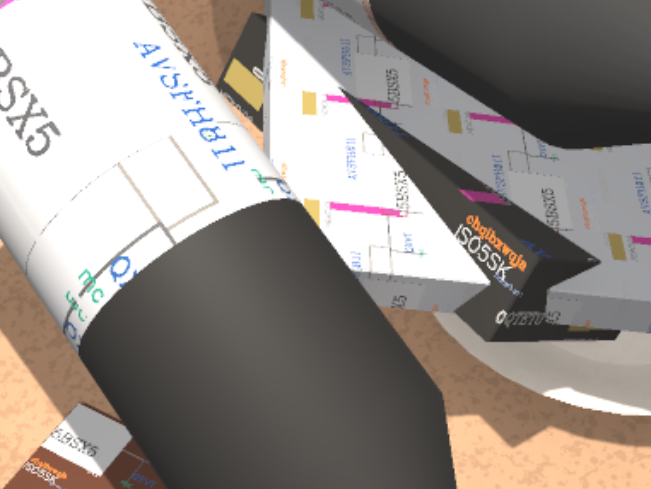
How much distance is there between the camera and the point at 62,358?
61.0 centimetres

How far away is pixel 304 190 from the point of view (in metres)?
0.528

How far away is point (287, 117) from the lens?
0.553 meters

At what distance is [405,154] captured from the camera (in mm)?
545

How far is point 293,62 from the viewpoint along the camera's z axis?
0.576m

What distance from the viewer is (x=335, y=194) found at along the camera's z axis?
53.0 cm
